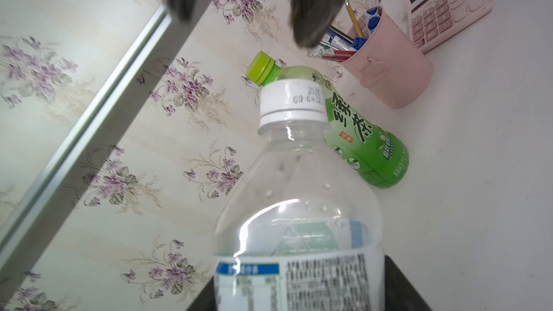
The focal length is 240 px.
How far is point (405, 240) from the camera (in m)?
0.26
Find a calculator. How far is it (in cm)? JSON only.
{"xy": [447, 0], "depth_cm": 37.5}
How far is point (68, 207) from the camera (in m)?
0.42
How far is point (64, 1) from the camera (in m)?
0.43
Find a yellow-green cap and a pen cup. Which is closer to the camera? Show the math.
Yellow-green cap: at (262, 65), depth ≈ 23.8 cm
Pen cup: at (388, 65), depth ≈ 32.5 cm
Comparison: 23.8 < 32.5
Answer: yellow-green cap
